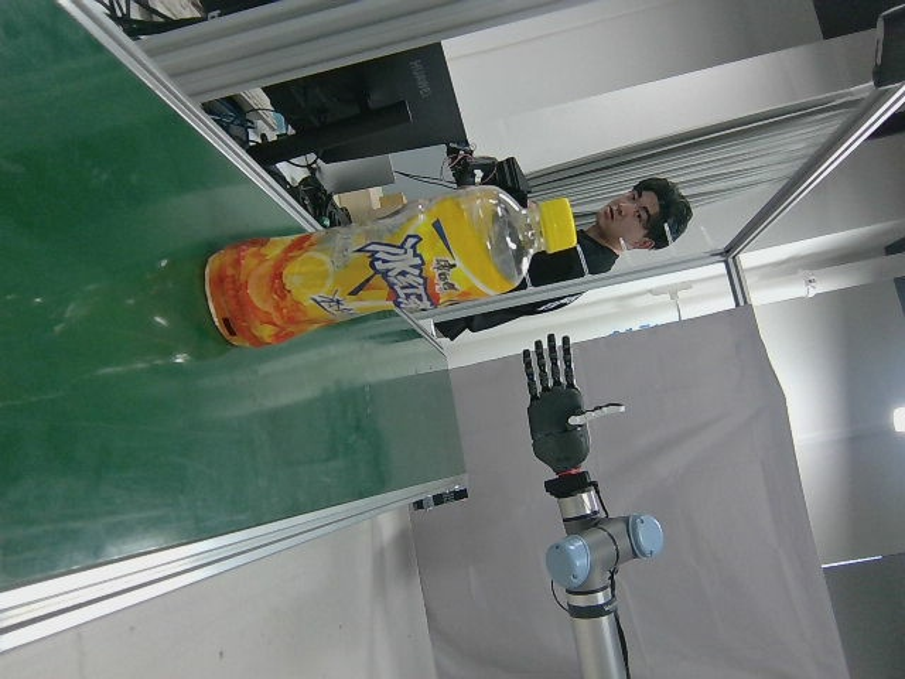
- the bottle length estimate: 22 cm
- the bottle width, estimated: 5 cm
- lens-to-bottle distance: 35 cm
